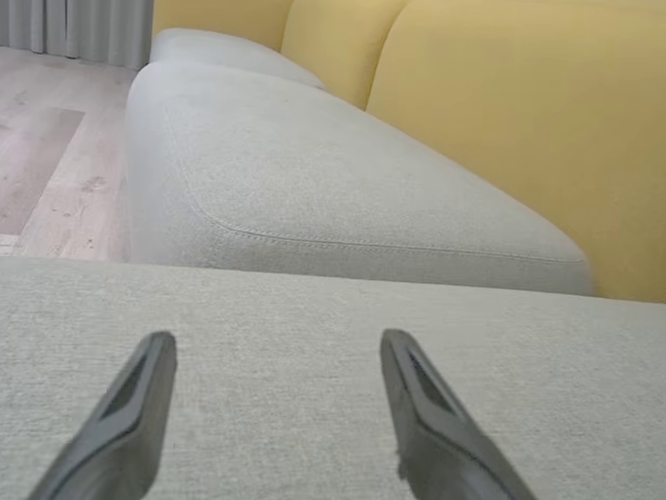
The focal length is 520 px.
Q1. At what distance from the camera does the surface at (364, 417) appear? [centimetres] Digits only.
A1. 21.2

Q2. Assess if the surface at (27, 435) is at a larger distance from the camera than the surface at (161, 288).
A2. no

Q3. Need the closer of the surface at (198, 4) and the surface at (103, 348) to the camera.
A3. surface at (103, 348)

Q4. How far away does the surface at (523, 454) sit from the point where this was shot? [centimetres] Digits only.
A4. 21.7

